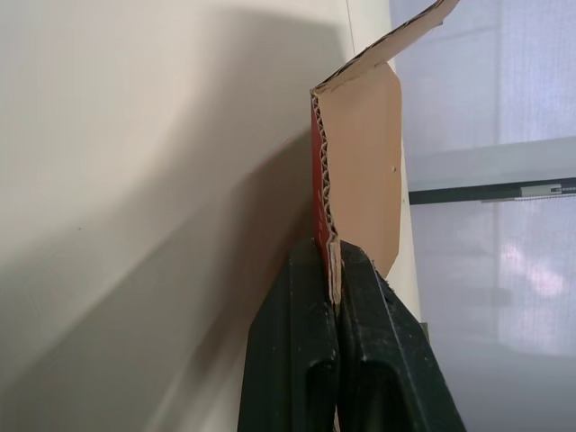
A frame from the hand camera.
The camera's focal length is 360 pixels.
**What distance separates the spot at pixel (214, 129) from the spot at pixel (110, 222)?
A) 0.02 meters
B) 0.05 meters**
B) 0.05 meters

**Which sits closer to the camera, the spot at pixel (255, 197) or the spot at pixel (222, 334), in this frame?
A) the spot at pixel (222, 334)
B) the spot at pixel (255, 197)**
A) the spot at pixel (222, 334)

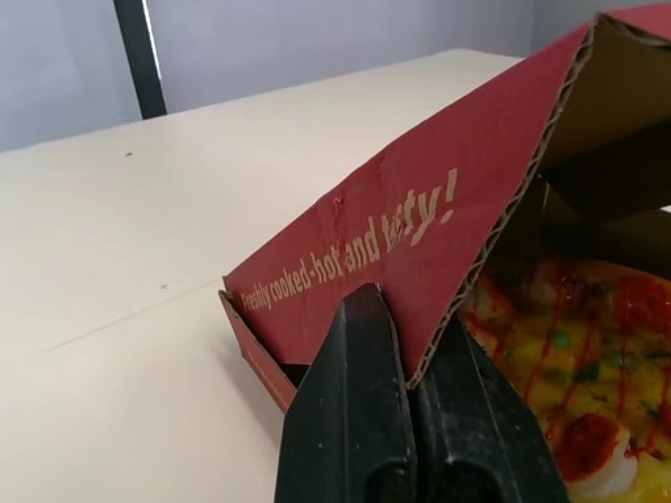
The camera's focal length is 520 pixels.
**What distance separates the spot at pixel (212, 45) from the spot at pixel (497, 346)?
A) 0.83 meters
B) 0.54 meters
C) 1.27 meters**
A) 0.83 meters

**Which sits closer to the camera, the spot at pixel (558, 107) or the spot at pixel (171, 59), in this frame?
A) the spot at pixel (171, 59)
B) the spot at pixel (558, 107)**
B) the spot at pixel (558, 107)

